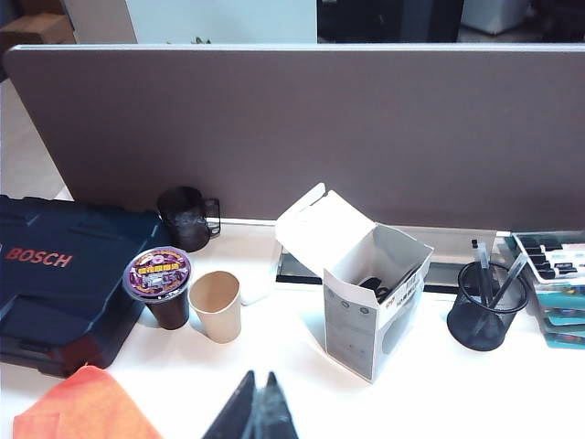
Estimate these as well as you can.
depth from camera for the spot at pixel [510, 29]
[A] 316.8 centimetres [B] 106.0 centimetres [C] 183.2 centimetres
[A]
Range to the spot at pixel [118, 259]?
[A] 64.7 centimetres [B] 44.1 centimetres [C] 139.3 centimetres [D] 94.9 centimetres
[A]
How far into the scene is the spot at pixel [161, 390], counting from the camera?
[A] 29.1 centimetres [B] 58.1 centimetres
[B]
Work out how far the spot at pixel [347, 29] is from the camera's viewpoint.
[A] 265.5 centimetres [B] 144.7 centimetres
[A]
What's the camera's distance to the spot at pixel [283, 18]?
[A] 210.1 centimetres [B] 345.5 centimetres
[A]
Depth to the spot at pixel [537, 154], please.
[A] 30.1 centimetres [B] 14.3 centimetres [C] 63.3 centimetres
[C]
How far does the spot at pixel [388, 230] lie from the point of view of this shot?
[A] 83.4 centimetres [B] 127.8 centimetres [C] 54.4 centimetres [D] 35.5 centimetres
[C]
